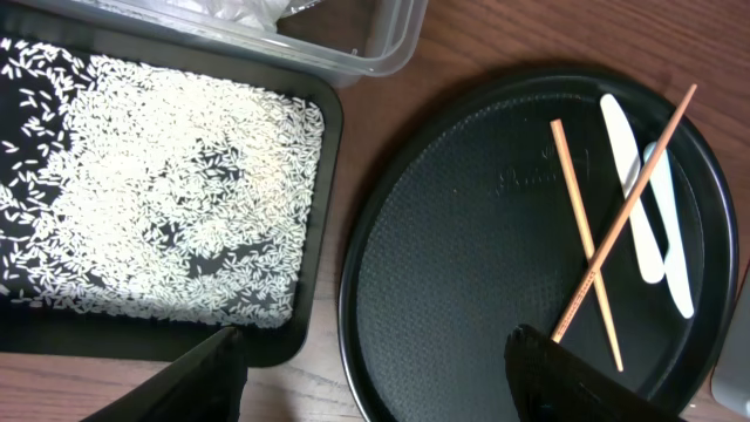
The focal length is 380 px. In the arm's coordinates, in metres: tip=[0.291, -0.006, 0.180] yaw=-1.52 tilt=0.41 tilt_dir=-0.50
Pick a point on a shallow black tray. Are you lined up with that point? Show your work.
Shallow black tray: pixel (140, 334)
Spot straight below the gripper: (320, 230)
Offset right in the picture ≈ -0.121 m
Offset up in the picture ≈ -0.068 m
Picture right, in the arm's axes = (cos(yaw), sin(yaw)) = (cos(-1.52), sin(-1.52)) = (0.051, -0.999)
Picture up, in the arm's axes = (-sin(yaw), cos(yaw)) = (0.999, 0.051)
Move = offset right · picture right + offset up · picture up = -0.121 · (0.051, -0.999) + (-0.068) · (0.999, 0.051) = (-0.074, 0.117) m
New position = tip + move = (0.291, -0.006) + (-0.074, 0.117) = (0.217, 0.111) m
Length of the move = √((-0.074)² + 0.117²) = 0.138 m
Lined up (within 0.02 m)? 0.138 ≥ 0.02, so no
